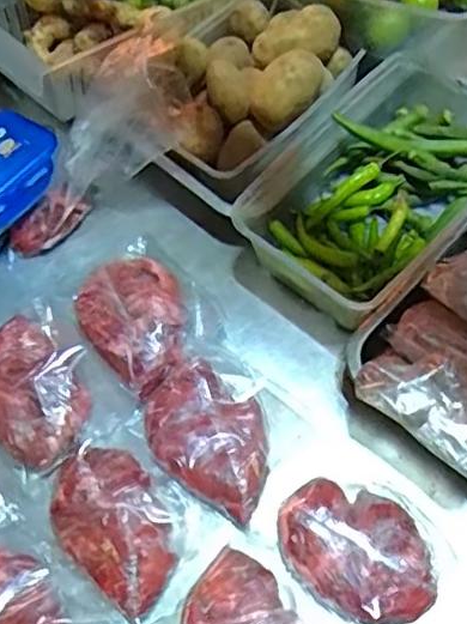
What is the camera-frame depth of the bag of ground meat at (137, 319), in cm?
61.3
